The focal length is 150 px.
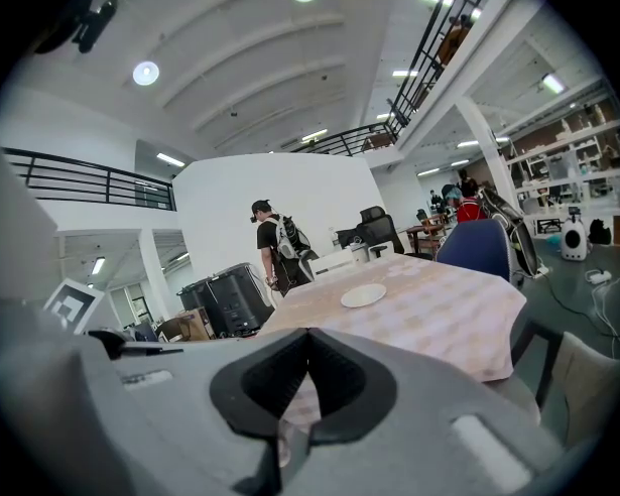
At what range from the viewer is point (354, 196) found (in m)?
2.225

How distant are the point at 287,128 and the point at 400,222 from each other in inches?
217.56

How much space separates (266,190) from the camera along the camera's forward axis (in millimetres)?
2363

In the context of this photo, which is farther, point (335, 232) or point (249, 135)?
point (249, 135)

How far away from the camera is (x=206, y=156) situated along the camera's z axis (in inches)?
165.10

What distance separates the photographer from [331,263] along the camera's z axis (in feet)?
3.792

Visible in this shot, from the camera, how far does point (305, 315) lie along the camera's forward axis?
0.482 m

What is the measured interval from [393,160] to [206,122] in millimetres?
5747

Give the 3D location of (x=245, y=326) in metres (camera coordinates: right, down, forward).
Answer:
(-0.845, 1.024, 1.775)

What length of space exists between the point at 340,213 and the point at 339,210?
0.049 metres

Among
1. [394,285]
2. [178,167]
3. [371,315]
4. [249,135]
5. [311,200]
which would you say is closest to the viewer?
[371,315]

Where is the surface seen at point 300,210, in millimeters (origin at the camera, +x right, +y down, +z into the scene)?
(-138, -580, 2293)

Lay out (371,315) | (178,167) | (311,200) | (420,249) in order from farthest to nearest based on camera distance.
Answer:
(178,167) → (311,200) → (420,249) → (371,315)

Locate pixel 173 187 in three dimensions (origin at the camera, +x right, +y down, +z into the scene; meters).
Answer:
(-3.009, -1.370, 2.577)

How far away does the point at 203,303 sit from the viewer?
6.207 ft

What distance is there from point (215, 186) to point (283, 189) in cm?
137.3

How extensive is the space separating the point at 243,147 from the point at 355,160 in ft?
17.547

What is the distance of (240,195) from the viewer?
2.418m

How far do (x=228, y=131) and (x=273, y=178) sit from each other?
4.290m

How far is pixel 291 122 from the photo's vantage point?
4957 mm

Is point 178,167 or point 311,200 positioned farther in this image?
point 178,167

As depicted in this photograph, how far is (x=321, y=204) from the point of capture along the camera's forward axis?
226.1 cm
